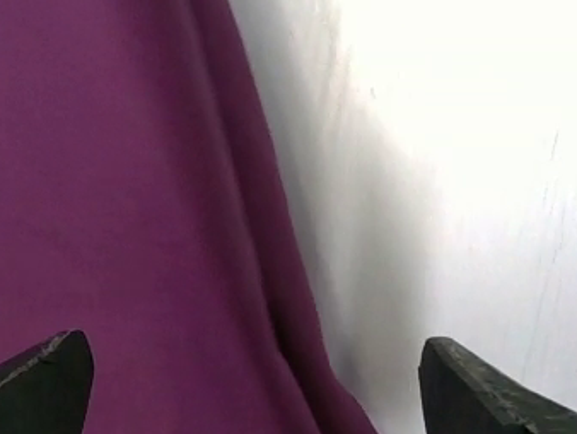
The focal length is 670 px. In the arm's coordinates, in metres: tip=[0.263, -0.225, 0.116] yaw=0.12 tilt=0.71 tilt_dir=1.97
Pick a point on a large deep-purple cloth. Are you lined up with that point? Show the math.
Large deep-purple cloth: at (5, 137)
Going straight down, the gripper lands at: (300, 296)
Offset right in the image ~ -0.082 m
Offset up in the image ~ 0.047 m
Image right, in the arm's axes = (cos(yaw), sin(yaw)) = (cos(0.12), sin(0.12)) = (0.993, 0.120)
Image up, in the arm's axes = (-sin(yaw), cos(yaw)) = (-0.120, 0.993)
Move = offset right * image right + offset up * image up = -0.082 * (0.993, 0.120) + 0.047 * (-0.120, 0.993) = (-0.087, 0.037) m
New position = tip + move = (0.263, -0.225) + (-0.087, 0.037) = (0.176, -0.188) m
Length of the move = sqrt((-0.087)**2 + 0.037**2) = 0.095 m
Lined up (within 0.02 m)? 0.095 >= 0.02, so no
